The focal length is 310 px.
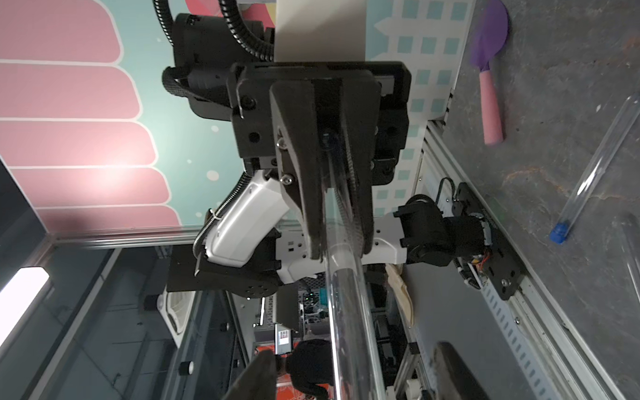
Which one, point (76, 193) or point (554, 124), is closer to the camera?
point (554, 124)

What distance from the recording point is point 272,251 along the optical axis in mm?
478

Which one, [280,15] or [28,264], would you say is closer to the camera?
[280,15]

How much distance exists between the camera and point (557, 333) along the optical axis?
1.158 ft

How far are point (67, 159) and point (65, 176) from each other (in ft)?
0.151

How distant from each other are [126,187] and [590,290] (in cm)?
88.8

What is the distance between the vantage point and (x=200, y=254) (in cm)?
43.1

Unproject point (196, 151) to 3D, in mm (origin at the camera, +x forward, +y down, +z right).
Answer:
(741, -103, -273)

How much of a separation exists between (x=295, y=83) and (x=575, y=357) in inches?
16.26

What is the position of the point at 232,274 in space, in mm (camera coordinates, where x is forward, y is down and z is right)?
(440, 94, -115)

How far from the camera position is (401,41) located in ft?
2.020

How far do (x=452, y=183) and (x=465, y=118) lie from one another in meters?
0.117

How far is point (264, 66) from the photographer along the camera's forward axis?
174 millimetres

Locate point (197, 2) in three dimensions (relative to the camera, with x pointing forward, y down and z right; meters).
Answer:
(0.564, -0.320, -0.208)

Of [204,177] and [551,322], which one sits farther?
[204,177]

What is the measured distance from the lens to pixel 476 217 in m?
0.494

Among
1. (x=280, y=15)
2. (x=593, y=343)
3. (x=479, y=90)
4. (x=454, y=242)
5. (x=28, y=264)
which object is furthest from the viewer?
(x=28, y=264)

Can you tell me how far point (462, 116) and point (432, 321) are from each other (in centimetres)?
46.0

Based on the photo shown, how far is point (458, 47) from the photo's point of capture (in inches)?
24.56

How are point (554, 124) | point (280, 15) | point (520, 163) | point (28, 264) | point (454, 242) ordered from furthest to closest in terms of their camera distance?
1. point (28, 264)
2. point (454, 242)
3. point (520, 163)
4. point (554, 124)
5. point (280, 15)

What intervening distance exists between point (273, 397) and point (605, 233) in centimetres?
35.4

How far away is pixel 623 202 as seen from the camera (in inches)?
10.44

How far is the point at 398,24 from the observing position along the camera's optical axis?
59.7 cm
